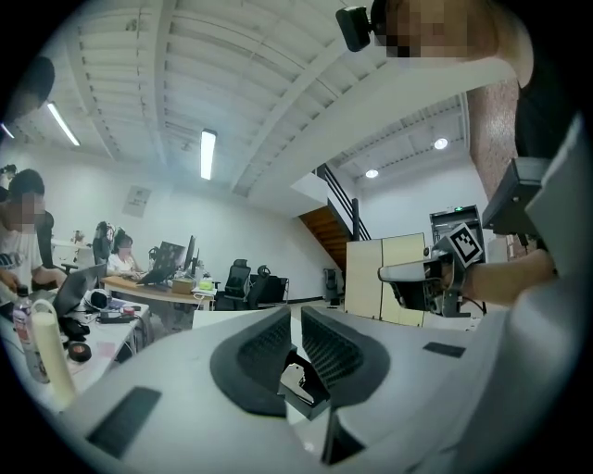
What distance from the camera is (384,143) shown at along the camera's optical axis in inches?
212.04

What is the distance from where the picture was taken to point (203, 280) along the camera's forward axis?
1.46 meters

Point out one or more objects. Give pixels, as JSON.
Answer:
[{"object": "container", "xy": [306, 388]}]

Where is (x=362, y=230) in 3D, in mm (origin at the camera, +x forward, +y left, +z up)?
(5207, -2522, 194)

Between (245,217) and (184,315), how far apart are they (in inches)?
116.87

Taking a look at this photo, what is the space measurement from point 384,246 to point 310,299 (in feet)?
11.00

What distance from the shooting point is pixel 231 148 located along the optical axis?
2439 mm

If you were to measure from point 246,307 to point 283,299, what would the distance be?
2073 mm

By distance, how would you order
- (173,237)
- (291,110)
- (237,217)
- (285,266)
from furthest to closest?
(285,266)
(237,217)
(173,237)
(291,110)

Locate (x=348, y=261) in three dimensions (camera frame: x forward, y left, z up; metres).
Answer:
(4.109, -1.542, -0.788)

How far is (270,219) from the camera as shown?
4617 mm

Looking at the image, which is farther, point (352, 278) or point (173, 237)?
point (352, 278)

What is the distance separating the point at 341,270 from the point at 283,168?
18.555 feet

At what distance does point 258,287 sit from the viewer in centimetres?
225.0

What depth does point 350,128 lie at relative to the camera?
149.8cm

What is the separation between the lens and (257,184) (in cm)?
356.9

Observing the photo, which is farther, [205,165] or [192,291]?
[205,165]

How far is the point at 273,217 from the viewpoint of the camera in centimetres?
472.3
